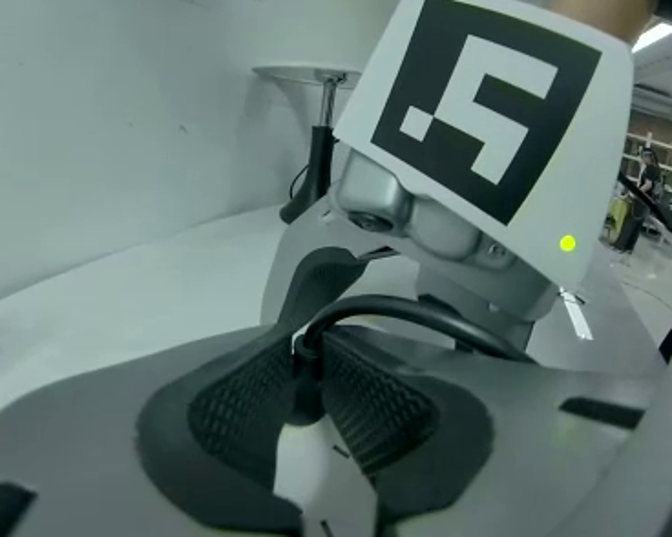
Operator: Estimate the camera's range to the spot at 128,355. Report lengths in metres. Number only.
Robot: 0.154
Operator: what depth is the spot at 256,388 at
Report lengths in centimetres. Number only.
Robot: 8.7
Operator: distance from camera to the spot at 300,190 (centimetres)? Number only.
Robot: 37.2
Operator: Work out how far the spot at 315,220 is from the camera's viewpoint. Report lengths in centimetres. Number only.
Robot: 13.6
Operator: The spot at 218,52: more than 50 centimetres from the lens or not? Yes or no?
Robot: No.
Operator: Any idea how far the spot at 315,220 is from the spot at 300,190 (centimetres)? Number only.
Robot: 25.3
